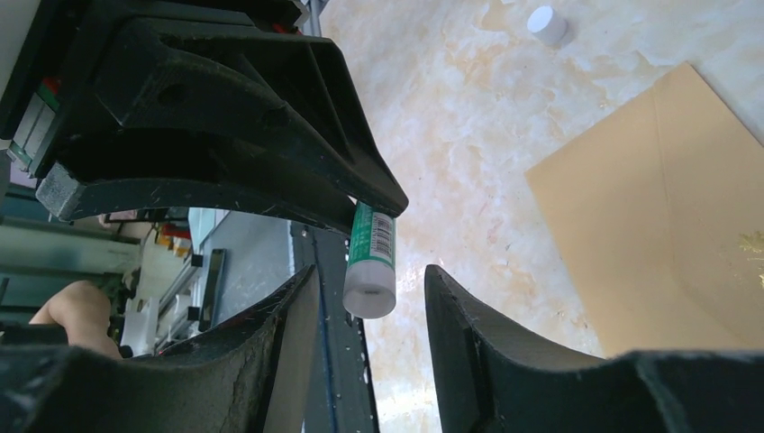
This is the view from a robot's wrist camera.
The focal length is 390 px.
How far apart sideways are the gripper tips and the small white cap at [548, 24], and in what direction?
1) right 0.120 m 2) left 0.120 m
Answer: 1
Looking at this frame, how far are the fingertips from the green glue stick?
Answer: 0.009 m
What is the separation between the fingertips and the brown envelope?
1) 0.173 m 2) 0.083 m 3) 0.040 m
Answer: 1
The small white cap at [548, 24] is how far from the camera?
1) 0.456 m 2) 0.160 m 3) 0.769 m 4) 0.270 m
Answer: 4
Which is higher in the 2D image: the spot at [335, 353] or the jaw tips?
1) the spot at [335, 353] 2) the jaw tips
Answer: 2
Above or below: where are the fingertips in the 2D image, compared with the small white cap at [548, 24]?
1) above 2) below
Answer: 2
